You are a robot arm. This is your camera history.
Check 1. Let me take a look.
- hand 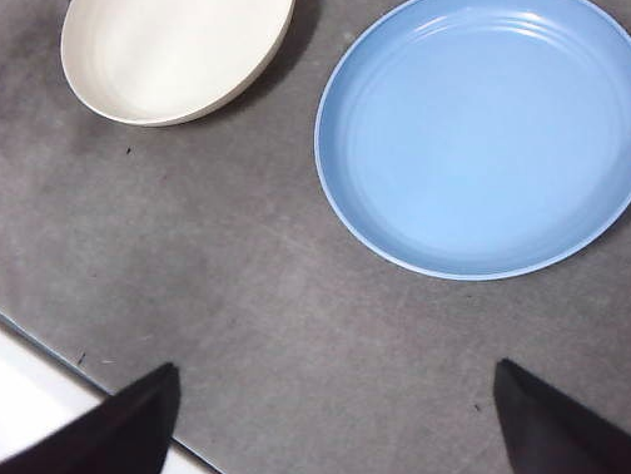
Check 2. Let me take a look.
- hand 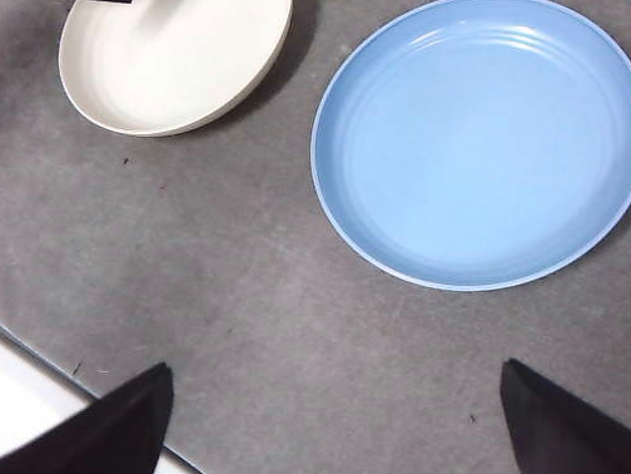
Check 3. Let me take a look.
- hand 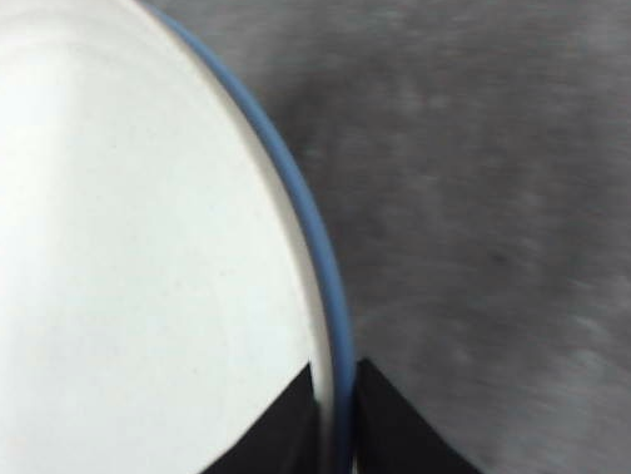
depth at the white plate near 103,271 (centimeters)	17.5
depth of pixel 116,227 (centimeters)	17.2
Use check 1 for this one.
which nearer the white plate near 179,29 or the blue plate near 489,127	blue plate
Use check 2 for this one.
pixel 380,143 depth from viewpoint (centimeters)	38.0
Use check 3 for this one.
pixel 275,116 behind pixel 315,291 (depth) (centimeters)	20.7
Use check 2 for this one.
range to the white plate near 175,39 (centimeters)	46.2
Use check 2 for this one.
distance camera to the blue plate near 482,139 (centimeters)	36.2
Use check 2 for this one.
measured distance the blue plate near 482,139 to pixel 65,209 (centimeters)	31.6
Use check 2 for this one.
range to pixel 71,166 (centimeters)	46.1
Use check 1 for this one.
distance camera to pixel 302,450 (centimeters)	33.3
